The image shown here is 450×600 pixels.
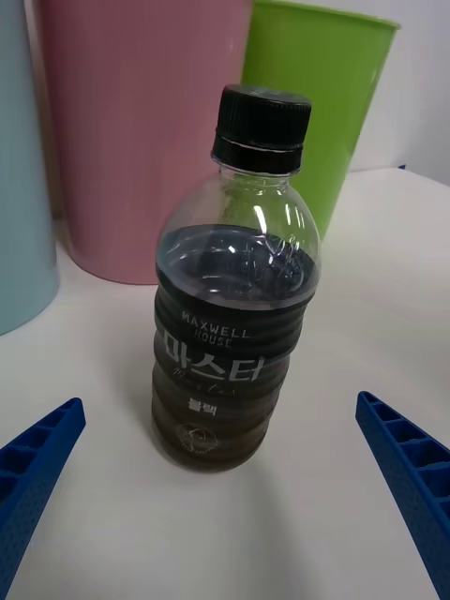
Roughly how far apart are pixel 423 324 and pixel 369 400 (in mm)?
234

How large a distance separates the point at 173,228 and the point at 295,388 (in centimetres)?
16.4

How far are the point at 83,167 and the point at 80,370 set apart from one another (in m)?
0.152

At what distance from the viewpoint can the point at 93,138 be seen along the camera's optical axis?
10.30 inches

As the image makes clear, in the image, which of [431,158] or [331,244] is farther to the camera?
[431,158]

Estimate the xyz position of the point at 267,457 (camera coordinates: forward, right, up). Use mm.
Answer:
(213, 26, -91)

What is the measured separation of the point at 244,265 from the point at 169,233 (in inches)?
1.35

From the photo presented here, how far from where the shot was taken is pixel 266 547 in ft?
0.570

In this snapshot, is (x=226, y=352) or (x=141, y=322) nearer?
(x=226, y=352)

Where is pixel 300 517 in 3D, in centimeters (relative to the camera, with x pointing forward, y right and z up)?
(18.7, 3.9, -11.0)

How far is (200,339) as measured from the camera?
0.142 metres

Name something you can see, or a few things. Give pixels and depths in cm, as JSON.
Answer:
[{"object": "bottle", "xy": [235, 309], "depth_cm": 13.0}, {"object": "pink bin", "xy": [141, 132], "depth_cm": 25.7}]

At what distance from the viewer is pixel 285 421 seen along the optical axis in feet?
0.771

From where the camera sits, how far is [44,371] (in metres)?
0.246

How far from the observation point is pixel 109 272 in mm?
331

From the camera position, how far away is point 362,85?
331 millimetres

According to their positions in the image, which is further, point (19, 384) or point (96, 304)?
point (96, 304)

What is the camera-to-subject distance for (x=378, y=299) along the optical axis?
0.369m
